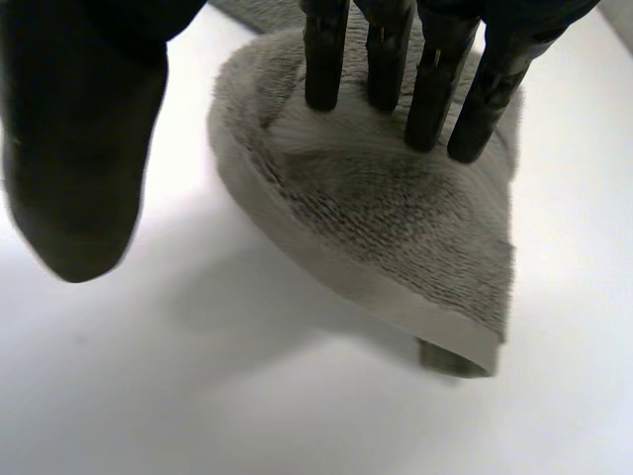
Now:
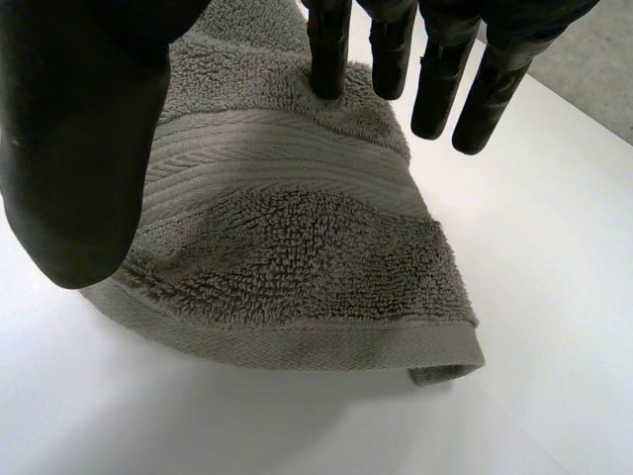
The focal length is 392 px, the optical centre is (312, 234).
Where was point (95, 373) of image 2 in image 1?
[188, 252]
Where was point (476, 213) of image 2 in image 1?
[553, 250]
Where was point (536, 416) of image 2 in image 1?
[524, 446]
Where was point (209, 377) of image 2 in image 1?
[267, 290]
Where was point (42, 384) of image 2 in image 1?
[151, 244]
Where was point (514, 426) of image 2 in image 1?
[500, 443]
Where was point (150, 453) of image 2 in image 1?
[208, 326]
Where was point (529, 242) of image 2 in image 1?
[595, 298]
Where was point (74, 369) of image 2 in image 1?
[175, 243]
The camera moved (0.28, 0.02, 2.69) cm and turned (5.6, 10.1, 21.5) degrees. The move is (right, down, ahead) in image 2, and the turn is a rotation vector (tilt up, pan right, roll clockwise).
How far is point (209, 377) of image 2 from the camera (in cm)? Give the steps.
Same point in image 1: (267, 290)
Lens distortion: small
Without the rotation = (267, 290) rotated by (-5.6, -10.1, -21.5) degrees = (227, 358)
Parallax in y = 358 - 377 = -19 px
Pixels from centre = 358 - 234 = 124 px
Depth = (focal length * move down - pixels from centre * move ahead) / parallax = (392 * 0.02 - 124 * 2.69) / (-19) = (7.84 - 333.56) / (-19) = -325.72 / (-19) = 17.1 cm
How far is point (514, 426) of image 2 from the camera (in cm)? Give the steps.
Same point in image 1: (500, 443)
Lens distortion: small
Without the rotation = (500, 443) rotated by (-5.6, -10.1, -21.5) degrees = (495, 404)
Parallax in y = 404 - 426 = -22 px
Pixels from centre = 404 - 234 = 170 px
Depth = (focal length * move down - pixels from centre * move ahead) / parallax = (392 * 0.02 - 170 * 2.69) / (-22) = (7.84 - 457.3) / (-22) = -449.46 / (-22) = 20.4 cm
